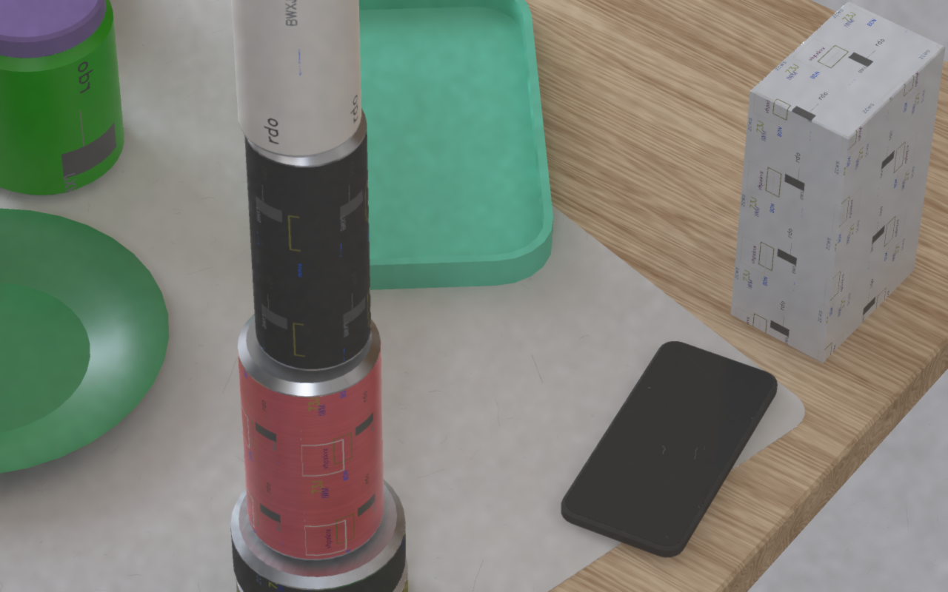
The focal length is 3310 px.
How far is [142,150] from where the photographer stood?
190.1 centimetres

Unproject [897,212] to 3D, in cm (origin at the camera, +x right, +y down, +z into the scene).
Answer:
(22.7, -4.5, 177.2)

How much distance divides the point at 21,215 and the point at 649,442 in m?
0.378

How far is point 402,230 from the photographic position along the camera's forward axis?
1850mm

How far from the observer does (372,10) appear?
1987mm

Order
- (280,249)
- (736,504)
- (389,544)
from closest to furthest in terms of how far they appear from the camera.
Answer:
(280,249)
(389,544)
(736,504)

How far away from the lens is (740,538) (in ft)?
5.559

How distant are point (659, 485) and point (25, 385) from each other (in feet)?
1.123

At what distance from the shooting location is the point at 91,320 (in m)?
1.794

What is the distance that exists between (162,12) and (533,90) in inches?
9.47

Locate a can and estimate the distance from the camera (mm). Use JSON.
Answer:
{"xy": [312, 450], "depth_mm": 1528}

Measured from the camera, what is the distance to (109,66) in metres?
1.837

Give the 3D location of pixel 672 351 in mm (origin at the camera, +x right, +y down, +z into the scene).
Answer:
(107, 30, 1777)

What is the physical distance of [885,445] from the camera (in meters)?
2.777

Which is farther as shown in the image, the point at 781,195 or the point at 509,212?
the point at 509,212

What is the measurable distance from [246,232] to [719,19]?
33.4 centimetres

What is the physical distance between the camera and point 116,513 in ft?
5.586

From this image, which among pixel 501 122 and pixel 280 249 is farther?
pixel 501 122

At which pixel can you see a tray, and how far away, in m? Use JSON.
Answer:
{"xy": [453, 143], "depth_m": 1.902}
